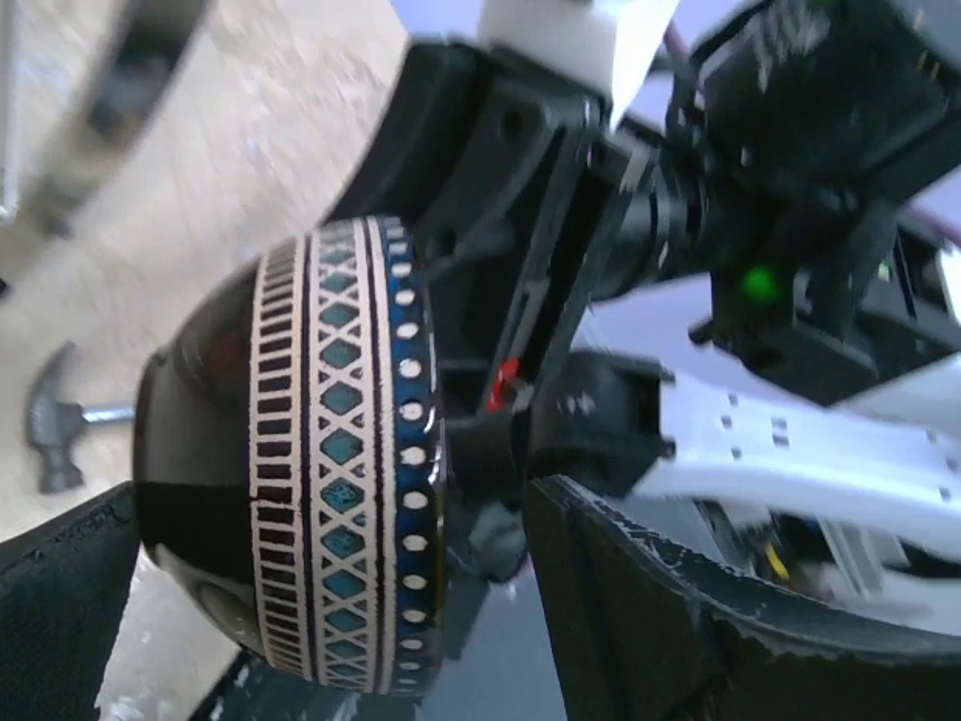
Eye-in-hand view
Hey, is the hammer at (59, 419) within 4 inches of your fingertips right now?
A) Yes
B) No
B
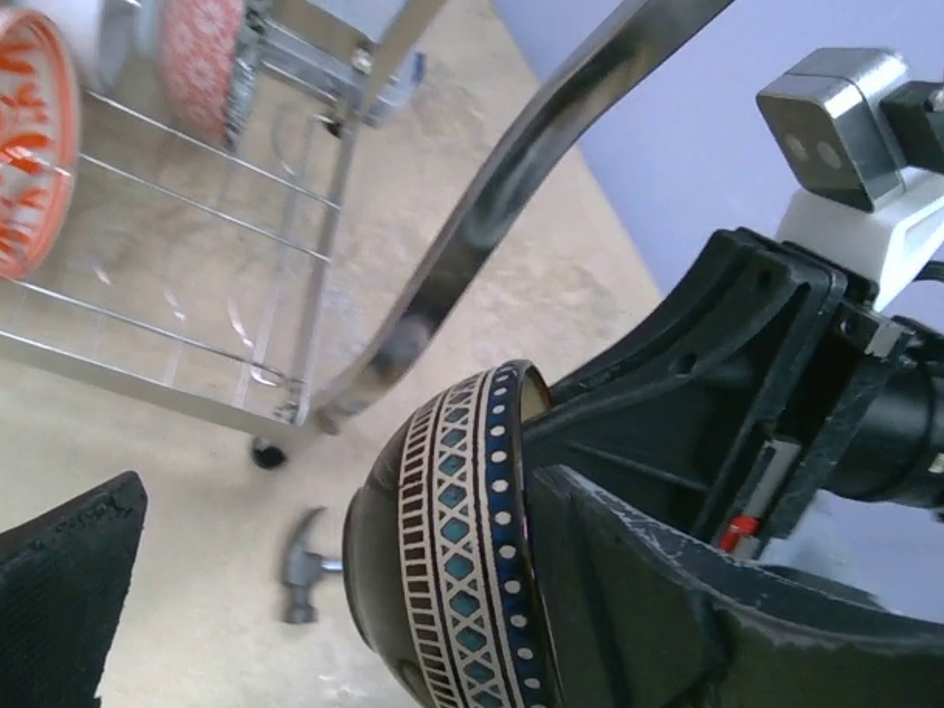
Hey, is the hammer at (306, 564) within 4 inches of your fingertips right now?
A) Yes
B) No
B
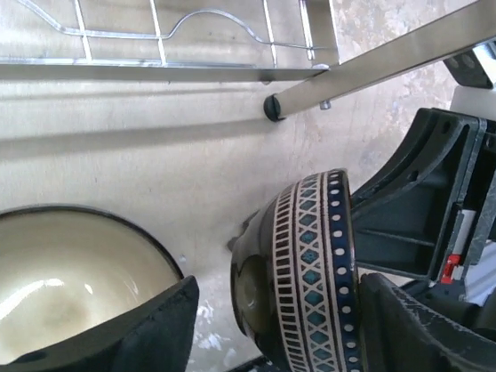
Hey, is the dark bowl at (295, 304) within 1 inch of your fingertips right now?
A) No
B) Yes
B
